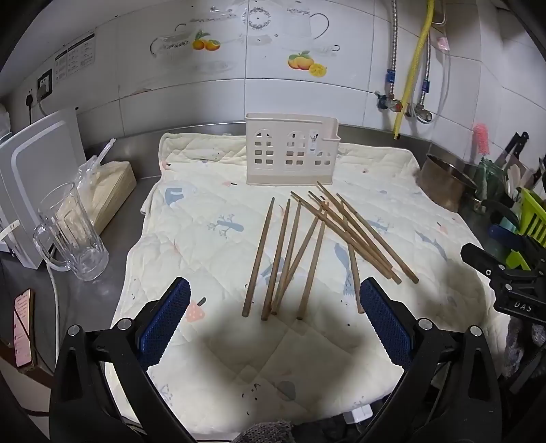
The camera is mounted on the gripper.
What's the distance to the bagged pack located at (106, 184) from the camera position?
33.6 cm
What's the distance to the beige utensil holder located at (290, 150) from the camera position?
39.6 cm
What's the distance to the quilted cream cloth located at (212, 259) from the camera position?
27.4 cm
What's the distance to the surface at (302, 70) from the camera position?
41.4 cm
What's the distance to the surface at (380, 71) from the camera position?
42.4 cm
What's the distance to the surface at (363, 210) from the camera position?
38.5 cm
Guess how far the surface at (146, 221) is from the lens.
31.7 cm
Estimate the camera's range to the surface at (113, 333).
5.4 cm
